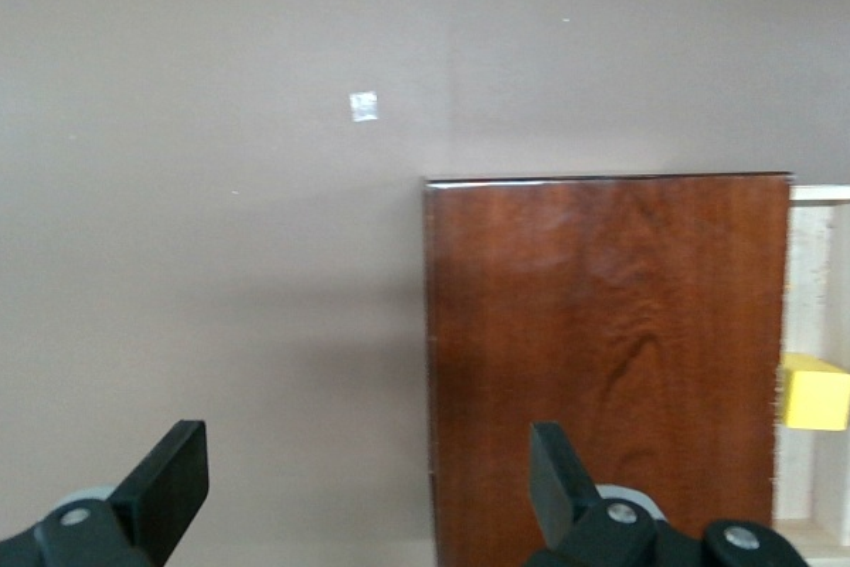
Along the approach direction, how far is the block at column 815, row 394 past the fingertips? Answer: ~0.272 m
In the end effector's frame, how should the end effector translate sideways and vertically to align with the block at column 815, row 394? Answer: right by 0.344 m, then down by 0.093 m
